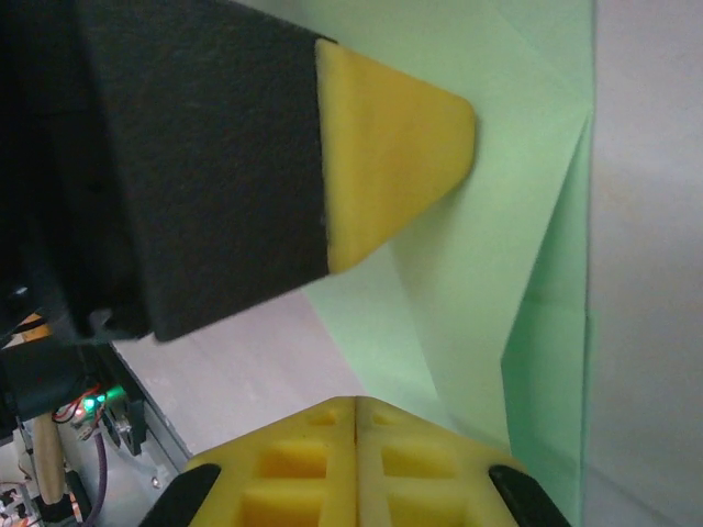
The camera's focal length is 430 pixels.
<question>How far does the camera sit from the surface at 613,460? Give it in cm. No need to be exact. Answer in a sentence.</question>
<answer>It's roughly 8 cm from the lens.</answer>
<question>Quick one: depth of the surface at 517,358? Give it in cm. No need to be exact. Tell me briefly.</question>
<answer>Maybe 9 cm.</answer>
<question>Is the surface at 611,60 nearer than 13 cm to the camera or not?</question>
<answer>Yep</answer>
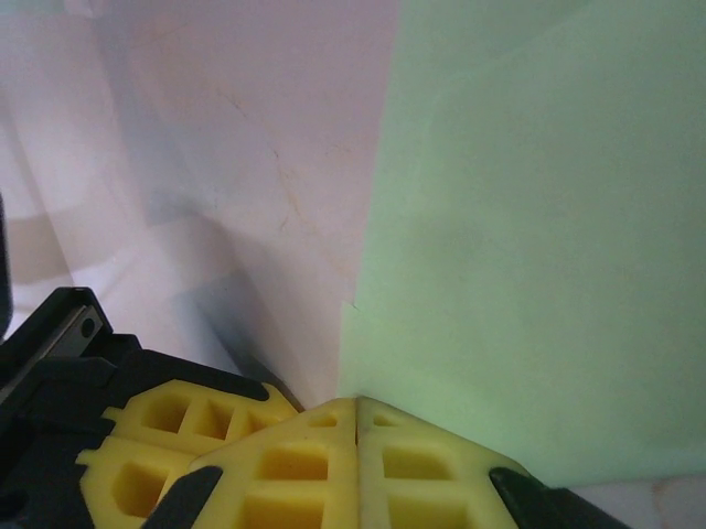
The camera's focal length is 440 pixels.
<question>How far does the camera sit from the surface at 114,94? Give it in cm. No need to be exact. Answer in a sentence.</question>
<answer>It's roughly 16 cm from the lens.</answer>
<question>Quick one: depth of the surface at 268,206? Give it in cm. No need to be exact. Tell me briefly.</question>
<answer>Maybe 10 cm.</answer>
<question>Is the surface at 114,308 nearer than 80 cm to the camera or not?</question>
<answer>Yep</answer>
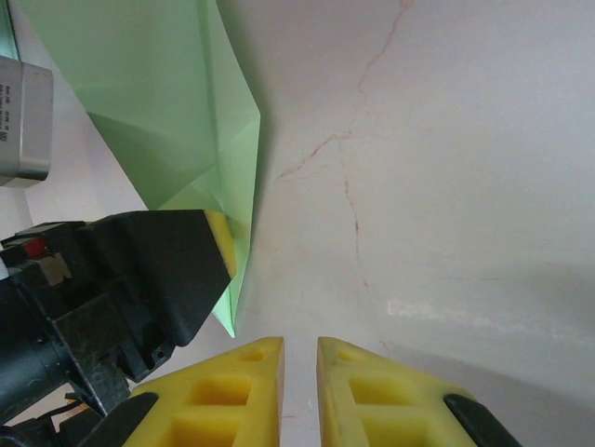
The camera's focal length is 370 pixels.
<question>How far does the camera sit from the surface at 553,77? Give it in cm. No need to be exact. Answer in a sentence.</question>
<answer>It's roughly 9 cm from the lens.</answer>
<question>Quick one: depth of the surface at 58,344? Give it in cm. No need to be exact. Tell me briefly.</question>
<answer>Maybe 13 cm.</answer>
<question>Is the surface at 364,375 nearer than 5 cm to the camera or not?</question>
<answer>Nope</answer>
